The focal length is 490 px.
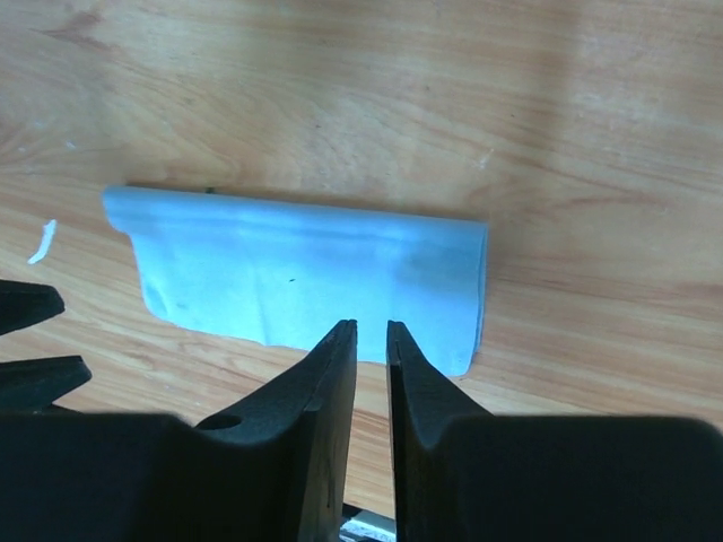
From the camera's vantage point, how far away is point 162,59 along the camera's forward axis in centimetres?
16.0

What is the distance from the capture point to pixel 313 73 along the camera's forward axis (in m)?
0.147

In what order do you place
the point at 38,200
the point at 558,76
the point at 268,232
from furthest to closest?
the point at 38,200, the point at 268,232, the point at 558,76

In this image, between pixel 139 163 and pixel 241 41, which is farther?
pixel 139 163

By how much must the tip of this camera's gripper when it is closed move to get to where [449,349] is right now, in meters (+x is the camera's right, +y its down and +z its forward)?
(0.029, 0.010, 0.028)

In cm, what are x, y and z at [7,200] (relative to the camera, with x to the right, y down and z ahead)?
(-15.1, -3.0, 21.4)

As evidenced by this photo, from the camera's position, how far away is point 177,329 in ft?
0.728

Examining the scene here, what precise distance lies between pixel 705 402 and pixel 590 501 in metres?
0.170

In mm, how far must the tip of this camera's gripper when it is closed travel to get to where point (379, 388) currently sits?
61

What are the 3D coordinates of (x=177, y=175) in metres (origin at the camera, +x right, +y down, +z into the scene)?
(-0.067, -0.035, 0.181)

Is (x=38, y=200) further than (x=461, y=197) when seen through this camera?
Yes

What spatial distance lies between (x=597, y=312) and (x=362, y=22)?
0.380ft

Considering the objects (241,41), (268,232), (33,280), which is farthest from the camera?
(33,280)

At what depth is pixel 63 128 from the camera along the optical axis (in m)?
0.186

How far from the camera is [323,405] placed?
83mm

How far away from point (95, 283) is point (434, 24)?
0.599 ft

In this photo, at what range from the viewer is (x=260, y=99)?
0.513 ft

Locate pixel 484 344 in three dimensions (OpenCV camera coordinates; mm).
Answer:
(45, 27, 176)

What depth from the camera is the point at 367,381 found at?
0.201m

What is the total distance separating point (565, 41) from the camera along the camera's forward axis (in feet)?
0.401

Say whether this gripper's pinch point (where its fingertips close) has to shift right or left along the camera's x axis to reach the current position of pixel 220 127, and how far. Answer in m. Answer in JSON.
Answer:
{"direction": "left", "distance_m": 0.050}

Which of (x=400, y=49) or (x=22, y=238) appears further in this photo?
(x=22, y=238)

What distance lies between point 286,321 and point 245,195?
53mm

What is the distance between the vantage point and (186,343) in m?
0.225

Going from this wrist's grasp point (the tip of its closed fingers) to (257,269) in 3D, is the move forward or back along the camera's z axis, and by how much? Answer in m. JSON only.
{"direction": "forward", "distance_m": 0.039}

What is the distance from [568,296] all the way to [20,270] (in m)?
0.241

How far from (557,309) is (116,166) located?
0.169 m
